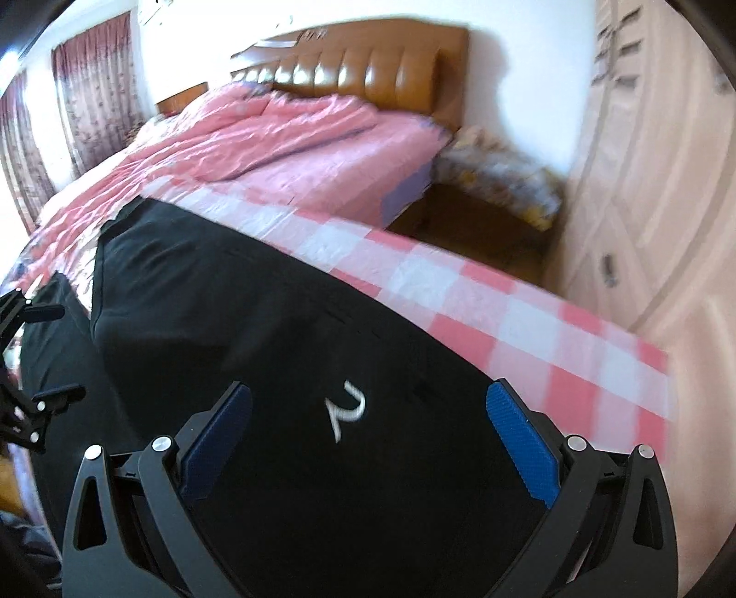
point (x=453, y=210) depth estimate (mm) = 1215
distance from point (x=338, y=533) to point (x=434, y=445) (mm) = 86
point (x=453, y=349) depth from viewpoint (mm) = 224
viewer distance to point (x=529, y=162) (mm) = 1127
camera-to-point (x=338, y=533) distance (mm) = 134
